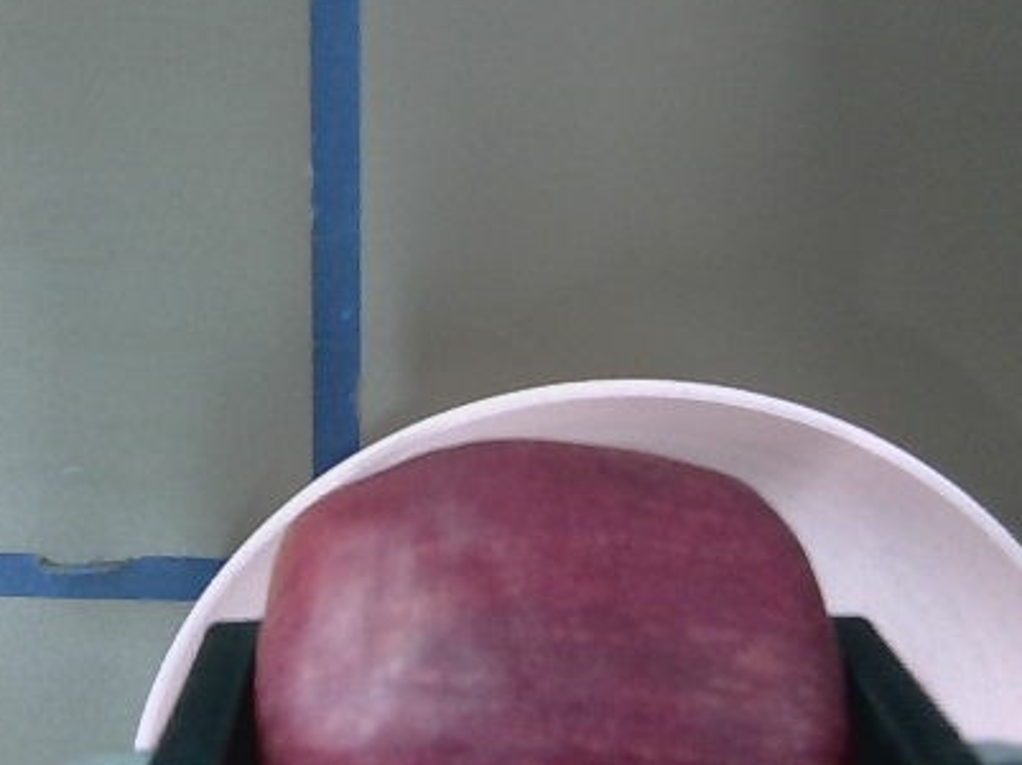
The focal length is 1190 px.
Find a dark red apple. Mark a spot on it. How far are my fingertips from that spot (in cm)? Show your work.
Where the fingertips would meet: at (537, 677), depth ~ 15.9 cm
Dark red apple: at (551, 679), depth ~ 12.1 cm
Ahead = object depth - fingertip depth = 12.1 - 15.9 = -3.8 cm
Right of the fingertips ~ -0.1 cm
Down from the fingertips ~ -0.9 cm
Distance = sqrt(ahead**2 + right**2 + down**2) = sqrt((-3.8)**2 + (-0.1)**2 + (-0.9)**2) = 3.9 cm
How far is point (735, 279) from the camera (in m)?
0.242
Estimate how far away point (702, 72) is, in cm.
23.4
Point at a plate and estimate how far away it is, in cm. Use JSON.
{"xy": [908, 557], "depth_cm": 23.6}
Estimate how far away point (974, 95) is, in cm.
23.5
